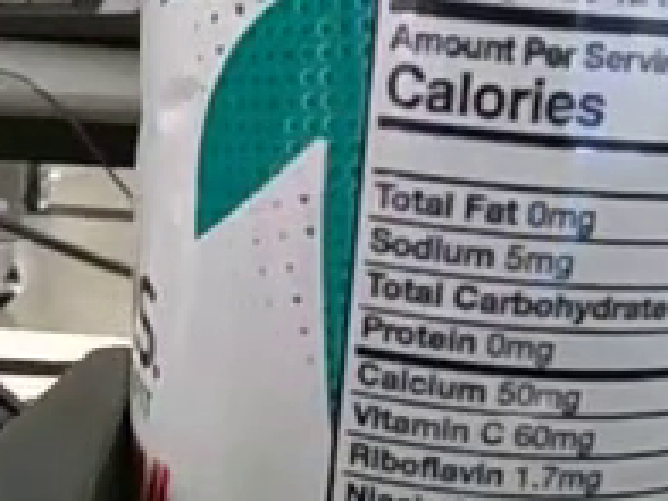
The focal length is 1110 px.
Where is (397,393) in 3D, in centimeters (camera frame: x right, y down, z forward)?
(0.4, 0.9, 7.3)

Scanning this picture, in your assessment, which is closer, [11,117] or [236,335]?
[236,335]

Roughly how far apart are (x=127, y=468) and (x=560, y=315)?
42mm

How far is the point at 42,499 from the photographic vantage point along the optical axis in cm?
7.7

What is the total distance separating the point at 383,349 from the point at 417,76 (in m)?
0.018

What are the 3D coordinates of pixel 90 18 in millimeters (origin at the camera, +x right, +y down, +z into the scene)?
(-198, -188, 897)

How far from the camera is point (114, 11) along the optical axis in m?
0.899

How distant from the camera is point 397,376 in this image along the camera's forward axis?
0.072m

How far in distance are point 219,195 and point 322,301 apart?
10 mm

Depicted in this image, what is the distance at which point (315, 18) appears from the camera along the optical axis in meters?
0.069

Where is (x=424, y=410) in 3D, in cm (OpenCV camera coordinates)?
(0.6, 1.0, 7.3)

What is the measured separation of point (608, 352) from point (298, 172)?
0.076 feet

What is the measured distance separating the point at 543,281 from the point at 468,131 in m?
0.011

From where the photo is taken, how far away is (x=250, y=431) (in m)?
0.077

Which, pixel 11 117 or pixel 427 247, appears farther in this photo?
pixel 11 117

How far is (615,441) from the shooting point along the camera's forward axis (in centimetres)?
7.4

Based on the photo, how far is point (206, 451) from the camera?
0.079 metres

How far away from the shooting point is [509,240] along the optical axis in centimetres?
6.9

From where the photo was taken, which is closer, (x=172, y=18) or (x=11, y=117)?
(x=172, y=18)

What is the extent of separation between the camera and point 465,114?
6.8 centimetres
